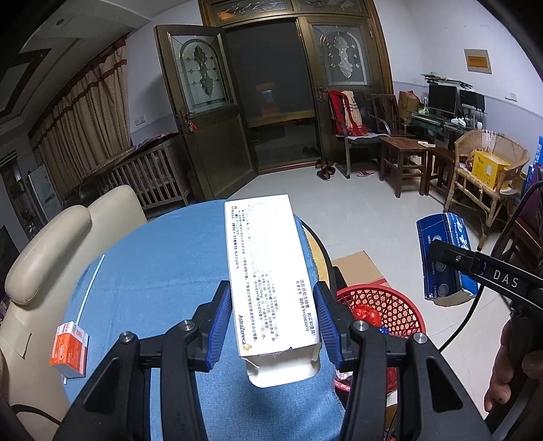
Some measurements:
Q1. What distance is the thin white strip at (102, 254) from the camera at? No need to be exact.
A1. 0.65 meters.

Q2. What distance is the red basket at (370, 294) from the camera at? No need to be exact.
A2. 0.39 meters.

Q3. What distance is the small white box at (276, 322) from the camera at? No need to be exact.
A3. 0.10 meters.

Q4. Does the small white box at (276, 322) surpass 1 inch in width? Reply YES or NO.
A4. YES.

